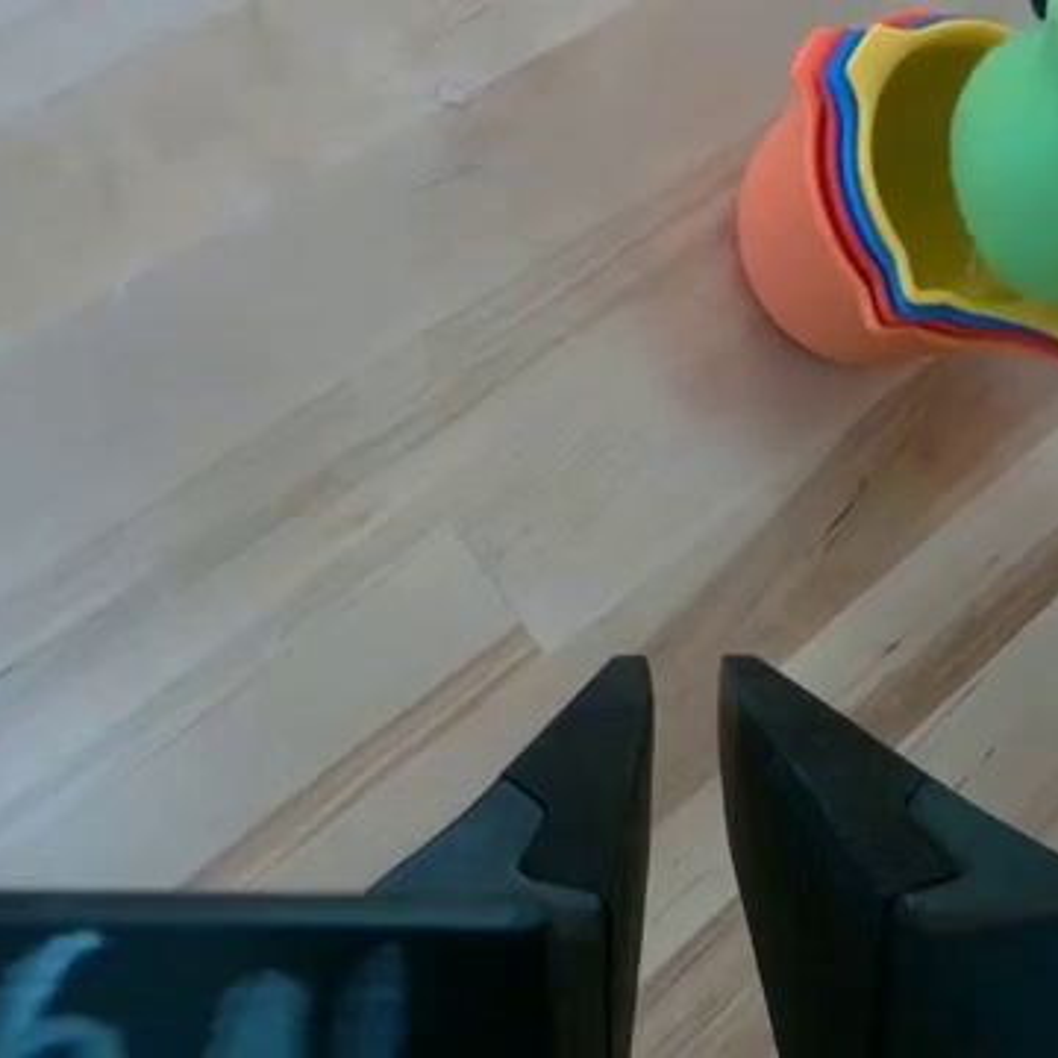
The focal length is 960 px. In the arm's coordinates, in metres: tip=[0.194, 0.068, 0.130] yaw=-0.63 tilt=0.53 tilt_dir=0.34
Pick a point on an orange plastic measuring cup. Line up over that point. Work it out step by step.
Orange plastic measuring cup: at (821, 239)
Spot straight below the gripper: (467, 654)
Offset right in the image ≈ 0.074 m
Offset up in the image ≈ 0.100 m
Image right, in the arm's axes = (cos(yaw), sin(yaw)) = (cos(-0.63), sin(-0.63)) = (0.808, -0.589)
Image up, in the arm's axes = (-sin(yaw), cos(yaw)) = (0.589, 0.808)
Move = offset right × image right + offset up × image up = 0.074 × (0.808, -0.589) + 0.100 × (0.589, 0.808) = (0.119, 0.037) m
New position = tip + move = (0.194, 0.068) + (0.119, 0.037) = (0.313, 0.105) m
Distance to move = √(0.119² + 0.037²) = 0.125 m
Already lined up (within 0.02 m)? 0.125 ≥ 0.02, so no
